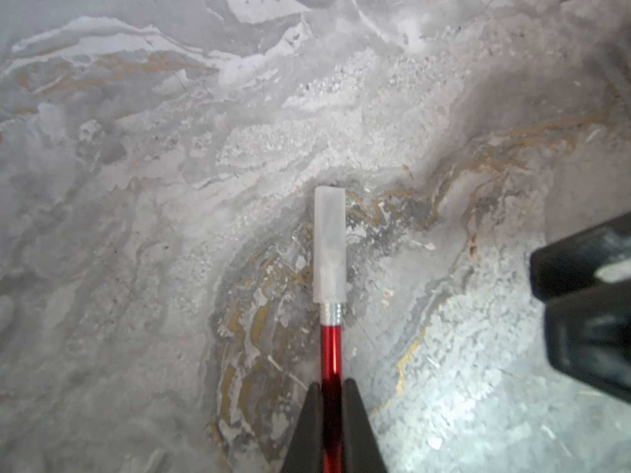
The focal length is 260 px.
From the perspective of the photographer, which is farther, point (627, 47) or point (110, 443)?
point (627, 47)

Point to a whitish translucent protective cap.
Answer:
(329, 245)

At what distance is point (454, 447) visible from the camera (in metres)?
0.094

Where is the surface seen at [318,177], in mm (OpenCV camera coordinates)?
(2, -22, 109)

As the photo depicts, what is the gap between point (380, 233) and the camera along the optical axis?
0.105m

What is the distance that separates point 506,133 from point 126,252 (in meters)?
0.162

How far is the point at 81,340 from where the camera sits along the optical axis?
0.330 ft

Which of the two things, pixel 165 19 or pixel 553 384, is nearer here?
pixel 553 384

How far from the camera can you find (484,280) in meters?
0.102

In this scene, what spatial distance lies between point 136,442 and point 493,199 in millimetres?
160

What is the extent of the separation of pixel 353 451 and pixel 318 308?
45 millimetres

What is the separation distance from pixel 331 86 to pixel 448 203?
0.068 metres

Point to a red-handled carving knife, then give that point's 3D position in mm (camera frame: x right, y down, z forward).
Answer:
[331, 351], at (6, 39, 95)

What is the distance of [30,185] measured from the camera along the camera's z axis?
109 millimetres

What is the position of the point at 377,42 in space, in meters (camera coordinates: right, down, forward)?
(0.028, -0.080, 0.117)

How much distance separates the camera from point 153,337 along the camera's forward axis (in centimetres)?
10.0

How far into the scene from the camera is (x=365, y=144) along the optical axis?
111 millimetres

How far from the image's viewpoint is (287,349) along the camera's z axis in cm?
9.9
